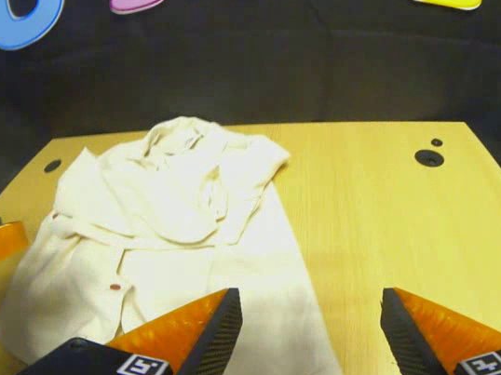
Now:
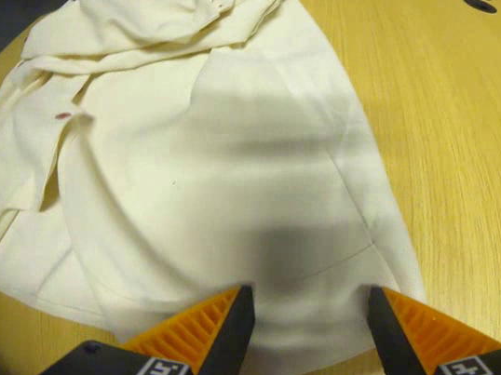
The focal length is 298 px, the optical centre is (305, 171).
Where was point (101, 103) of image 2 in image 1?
[137, 275]
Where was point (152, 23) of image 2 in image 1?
[168, 218]
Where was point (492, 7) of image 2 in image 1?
[440, 157]
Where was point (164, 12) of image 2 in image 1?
[175, 205]
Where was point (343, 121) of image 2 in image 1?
[303, 306]
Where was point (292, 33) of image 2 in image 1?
[271, 228]
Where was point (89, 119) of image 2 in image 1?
[133, 288]
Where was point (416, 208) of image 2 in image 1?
[347, 357]
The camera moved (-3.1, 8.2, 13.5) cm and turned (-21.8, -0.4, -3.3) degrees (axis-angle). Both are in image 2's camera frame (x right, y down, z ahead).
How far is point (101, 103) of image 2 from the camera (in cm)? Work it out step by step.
Same point in image 1: (137, 275)
Lens distortion: too large to triangulate
Estimated depth: about 21.3 cm
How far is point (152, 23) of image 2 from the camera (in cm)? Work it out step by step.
Same point in image 1: (168, 218)
Lens distortion: too large to triangulate
Estimated depth: about 22.8 cm
